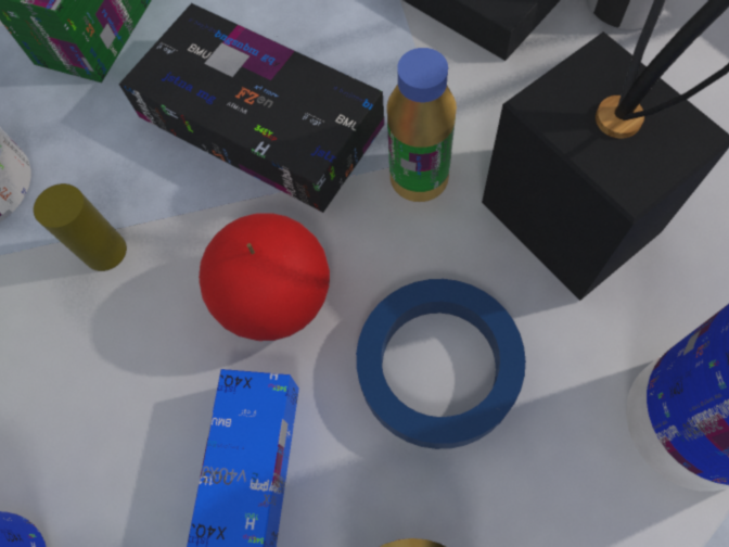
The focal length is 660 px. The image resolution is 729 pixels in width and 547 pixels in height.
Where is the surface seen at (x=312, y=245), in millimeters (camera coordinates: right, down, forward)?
(-32, -17, 418)

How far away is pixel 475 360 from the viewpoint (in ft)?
1.457

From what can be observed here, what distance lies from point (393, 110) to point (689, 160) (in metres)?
0.175

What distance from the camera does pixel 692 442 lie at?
34.2cm

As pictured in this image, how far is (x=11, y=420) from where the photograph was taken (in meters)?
0.448

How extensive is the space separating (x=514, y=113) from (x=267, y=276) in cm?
17.2

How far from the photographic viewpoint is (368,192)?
1.637 ft

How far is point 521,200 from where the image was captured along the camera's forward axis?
0.434 metres

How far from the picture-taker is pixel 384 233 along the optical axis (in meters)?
0.485

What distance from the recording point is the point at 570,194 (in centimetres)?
38.0

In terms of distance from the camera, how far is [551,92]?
378mm

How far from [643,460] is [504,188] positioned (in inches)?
7.74

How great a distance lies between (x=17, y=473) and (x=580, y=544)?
0.357 metres

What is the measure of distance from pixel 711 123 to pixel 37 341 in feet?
1.487

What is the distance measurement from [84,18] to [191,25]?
7.9 cm

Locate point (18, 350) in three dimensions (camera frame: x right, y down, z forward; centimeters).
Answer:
(-23.8, 5.3, 46.7)

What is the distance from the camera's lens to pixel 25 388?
45.6cm

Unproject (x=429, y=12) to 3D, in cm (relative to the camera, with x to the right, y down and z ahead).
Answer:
(5.5, -22.0, 55.6)
